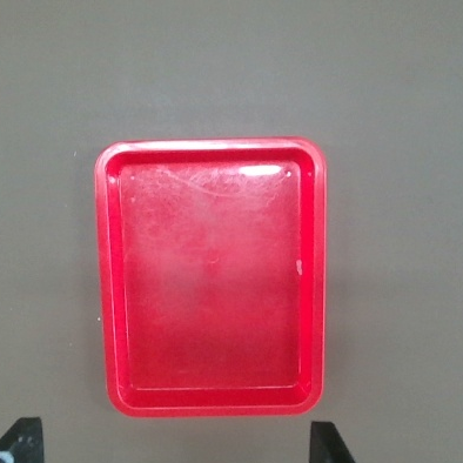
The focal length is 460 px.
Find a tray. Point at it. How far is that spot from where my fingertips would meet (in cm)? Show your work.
Where the fingertips would meet: pixel (181, 430), depth ≈ 16.4 cm
Tray: pixel (215, 275), depth ≈ 56.7 cm
Ahead = object depth - fingertip depth = 56.7 - 16.4 = 40.3 cm
Right of the fingertips ≈ 1.7 cm
Down from the fingertips ≈ -4.7 cm
Straight-line distance = sqrt(ahead^2 + right^2 + down^2) = sqrt(40.3^2 + 1.7^2 + (-4.7)^2) = 40.6 cm
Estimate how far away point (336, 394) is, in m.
0.587
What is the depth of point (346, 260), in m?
0.561
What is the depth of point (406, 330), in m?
0.574
